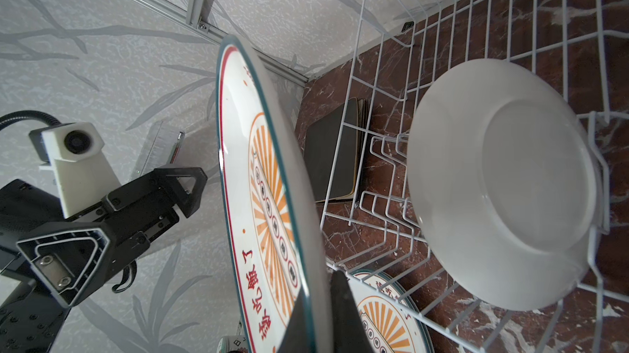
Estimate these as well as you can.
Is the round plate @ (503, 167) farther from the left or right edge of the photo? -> left
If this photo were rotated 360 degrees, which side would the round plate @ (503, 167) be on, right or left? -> right
